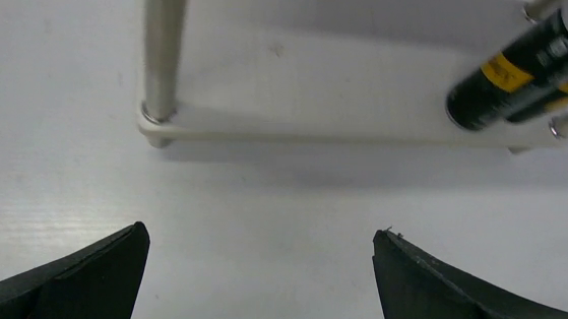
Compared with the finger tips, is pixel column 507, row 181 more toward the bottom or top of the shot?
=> top
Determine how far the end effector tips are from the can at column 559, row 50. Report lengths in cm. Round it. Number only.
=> 31
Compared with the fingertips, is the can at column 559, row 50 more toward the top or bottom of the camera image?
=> top
